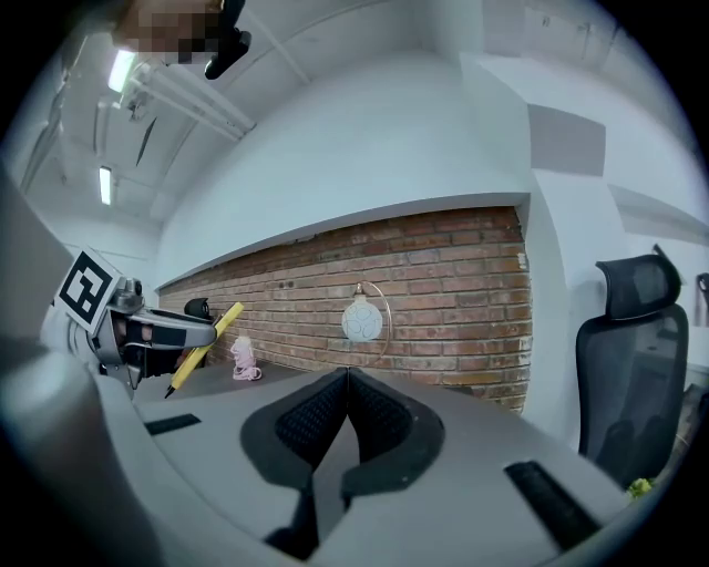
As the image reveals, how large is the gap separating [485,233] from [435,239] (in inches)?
7.93

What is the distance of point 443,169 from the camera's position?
0.472 m

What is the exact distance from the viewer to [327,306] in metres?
0.755

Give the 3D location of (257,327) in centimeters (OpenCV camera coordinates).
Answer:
(-57.0, 25.8, 93.6)

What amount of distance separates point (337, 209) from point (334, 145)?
1.249 feet

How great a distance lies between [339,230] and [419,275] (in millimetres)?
415

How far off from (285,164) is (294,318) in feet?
2.793

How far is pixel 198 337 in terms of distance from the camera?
14.6 centimetres

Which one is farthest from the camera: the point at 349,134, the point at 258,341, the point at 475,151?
the point at 258,341

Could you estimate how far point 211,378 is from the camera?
578 mm

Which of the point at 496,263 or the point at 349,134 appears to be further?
the point at 349,134

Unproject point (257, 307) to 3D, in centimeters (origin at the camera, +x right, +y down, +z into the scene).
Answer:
(-57.1, 13.6, 94.9)

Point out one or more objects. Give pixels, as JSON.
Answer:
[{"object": "knife", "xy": [186, 370]}]

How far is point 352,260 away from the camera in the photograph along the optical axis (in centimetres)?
72.7

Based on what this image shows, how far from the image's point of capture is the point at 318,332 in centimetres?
76.0

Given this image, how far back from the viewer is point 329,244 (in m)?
0.782

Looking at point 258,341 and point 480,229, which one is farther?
point 258,341

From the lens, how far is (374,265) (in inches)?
27.00
